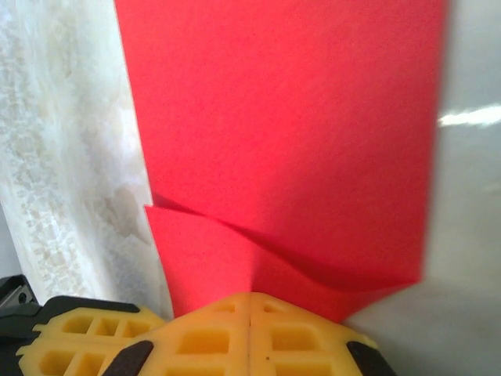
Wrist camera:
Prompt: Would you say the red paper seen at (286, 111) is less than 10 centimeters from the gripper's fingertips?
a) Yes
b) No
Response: a

